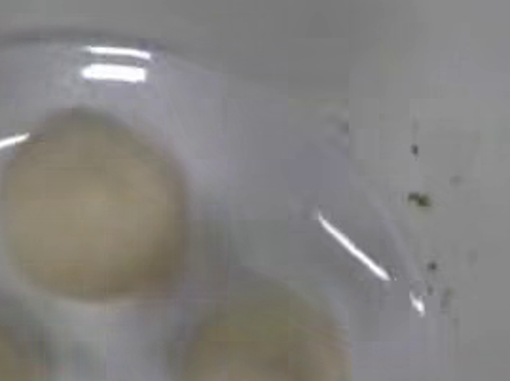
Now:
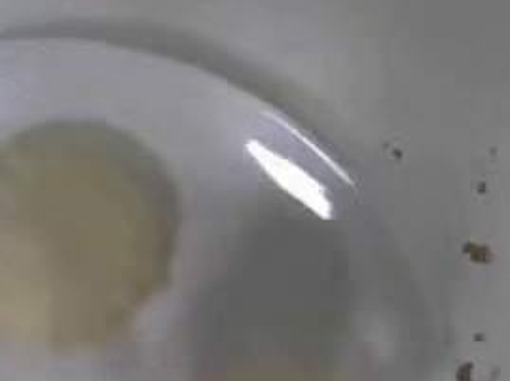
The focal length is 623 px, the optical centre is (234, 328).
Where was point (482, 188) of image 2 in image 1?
[415, 150]
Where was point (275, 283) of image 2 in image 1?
[273, 232]
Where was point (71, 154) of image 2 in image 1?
[101, 136]
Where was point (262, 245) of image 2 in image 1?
[259, 202]
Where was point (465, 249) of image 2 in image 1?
[411, 196]
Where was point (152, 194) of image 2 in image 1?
[169, 165]
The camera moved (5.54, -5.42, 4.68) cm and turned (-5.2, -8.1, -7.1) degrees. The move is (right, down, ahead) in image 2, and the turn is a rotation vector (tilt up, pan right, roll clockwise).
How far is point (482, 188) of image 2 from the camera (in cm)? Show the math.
Match in image 1: (415, 150)
Lens distortion: small
Without the rotation = (415, 150) rotated by (5.2, 8.1, 7.1) degrees = (549, 107)
Parallax in y = 107 - 188 = -81 px
Pixels from centre = 107 - 328 = -221 px
Depth = (focal length × move down - pixels from centre × move ahead) / parallax = (623 × (-5.42) - (-221) × 4.68) / (-81) = (-3376.66 - (-1034.28)) / (-81) = -2342.38 / (-81) = 28.9 cm
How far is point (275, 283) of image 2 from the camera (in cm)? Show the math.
Match in image 1: (273, 232)
Lens distortion: small
Without the rotation = (273, 232) rotated by (5.2, 8.1, 7.1) degrees = (380, 182)
Parallax in x = 380 - 275 = 105 px
Pixels from centre = 380 - 234 = 146 px
Depth = (focal length × move right - pixels from centre × move ahead) / parallax = (623 × 5.54 - 146 × 4.68) / 105 = (3451.42 - 683.28) / 105 = 2768.14 / 105 = 26.4 cm
